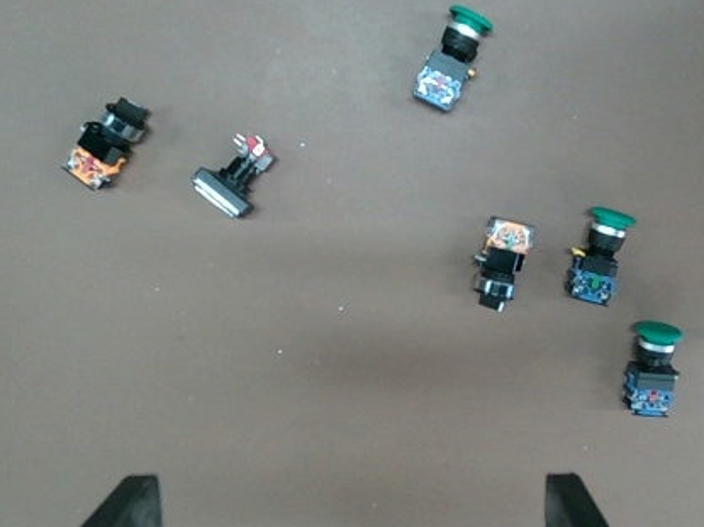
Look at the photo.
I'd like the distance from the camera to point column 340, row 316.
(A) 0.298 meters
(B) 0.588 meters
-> B
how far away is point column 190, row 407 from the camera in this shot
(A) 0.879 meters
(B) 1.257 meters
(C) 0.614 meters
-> C
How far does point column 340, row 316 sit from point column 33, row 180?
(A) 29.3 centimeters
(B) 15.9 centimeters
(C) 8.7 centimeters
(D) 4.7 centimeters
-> A
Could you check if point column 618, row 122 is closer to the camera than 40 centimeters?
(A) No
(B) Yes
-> A
